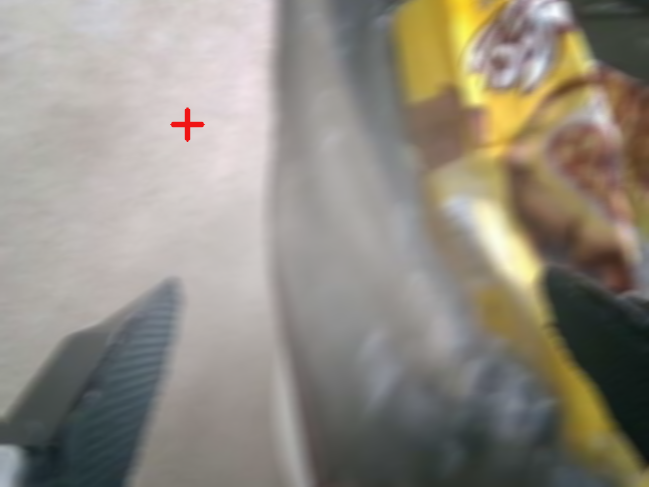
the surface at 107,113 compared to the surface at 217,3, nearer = the surface at 107,113
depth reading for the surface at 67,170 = 33.0 cm
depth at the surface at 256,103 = 38.7 cm
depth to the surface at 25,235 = 30.7 cm
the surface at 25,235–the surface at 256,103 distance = 19.8 cm
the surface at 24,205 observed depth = 31.5 cm
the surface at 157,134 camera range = 35.7 cm
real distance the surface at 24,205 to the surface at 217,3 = 22.3 cm
